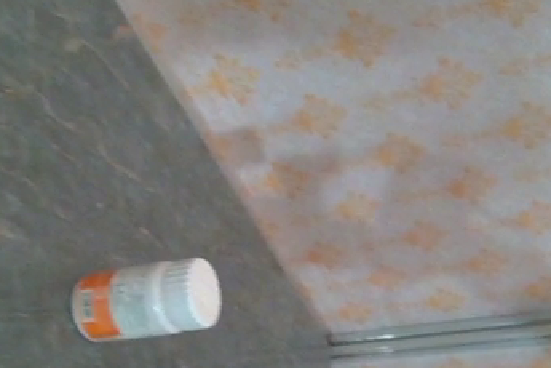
To grasp the bottle, what opening width is needed? A rough figure will do. Tell me briefly.
0.04 m or so.
Next: overall length of the bottle. A rough figure will do. Tell me briefly.
0.09 m or so.
